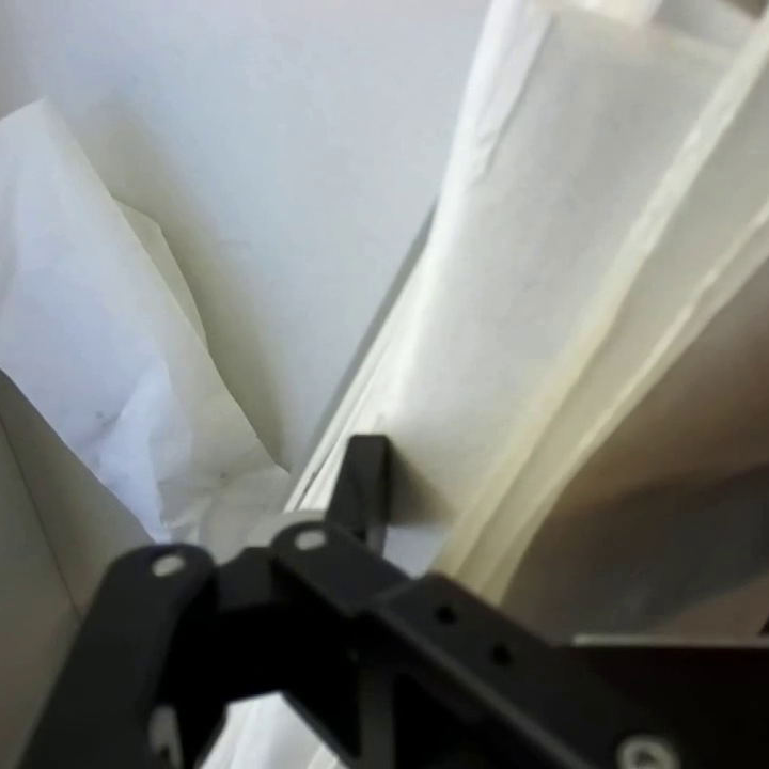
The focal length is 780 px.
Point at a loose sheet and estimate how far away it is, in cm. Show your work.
Pixel: (80, 331)
Endpoints: (27, 399), (183, 278)
Span in the image = sqrt((183 - 27)**2 + (399 - 278)**2) = 197 px
Real span ~ 8.4 cm
Depth = focal length * real span / span in the image = 780 * 8.4 / 197 = 33.3 cm
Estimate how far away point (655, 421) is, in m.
0.13
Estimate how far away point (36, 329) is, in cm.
31.9
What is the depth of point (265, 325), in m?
0.34
